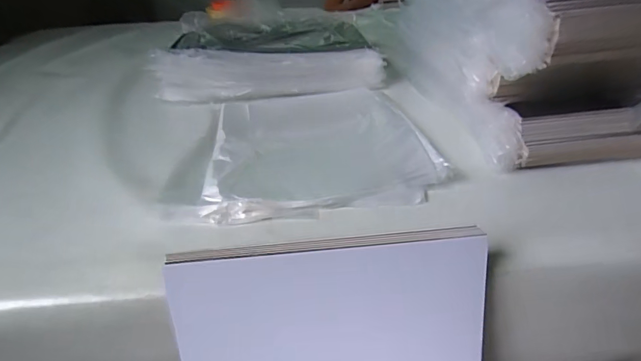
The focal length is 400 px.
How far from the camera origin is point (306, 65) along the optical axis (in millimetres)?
695

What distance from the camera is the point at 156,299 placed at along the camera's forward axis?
0.335 m

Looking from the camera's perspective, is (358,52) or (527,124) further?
(358,52)

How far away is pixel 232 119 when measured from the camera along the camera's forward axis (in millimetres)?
612

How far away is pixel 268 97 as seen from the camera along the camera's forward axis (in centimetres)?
70.1

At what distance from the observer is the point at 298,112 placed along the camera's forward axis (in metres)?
0.639

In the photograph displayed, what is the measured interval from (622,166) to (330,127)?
0.357 metres

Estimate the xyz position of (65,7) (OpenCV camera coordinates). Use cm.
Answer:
(-115.0, -77.9, 185.4)

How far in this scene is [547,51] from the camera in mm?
398

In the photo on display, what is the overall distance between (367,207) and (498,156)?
0.550ft

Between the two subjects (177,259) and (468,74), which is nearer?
(177,259)

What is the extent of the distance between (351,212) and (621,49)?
1.123 ft

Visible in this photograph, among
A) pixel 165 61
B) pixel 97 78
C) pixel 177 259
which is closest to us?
pixel 177 259

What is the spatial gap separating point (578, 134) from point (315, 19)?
2.013ft

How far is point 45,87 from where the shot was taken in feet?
2.662

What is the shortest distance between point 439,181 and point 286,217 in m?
0.177

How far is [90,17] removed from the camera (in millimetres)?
1990

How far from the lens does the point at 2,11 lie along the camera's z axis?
1.562 metres

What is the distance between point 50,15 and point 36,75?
1169 millimetres

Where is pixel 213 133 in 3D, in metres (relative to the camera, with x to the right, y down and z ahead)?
(-0.152, -0.065, 0.573)

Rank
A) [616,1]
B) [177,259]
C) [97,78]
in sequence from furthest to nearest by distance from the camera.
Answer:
1. [97,78]
2. [616,1]
3. [177,259]

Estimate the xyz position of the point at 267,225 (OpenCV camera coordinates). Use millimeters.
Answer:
(-54, 46, 406)

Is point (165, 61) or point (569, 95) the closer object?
point (569, 95)
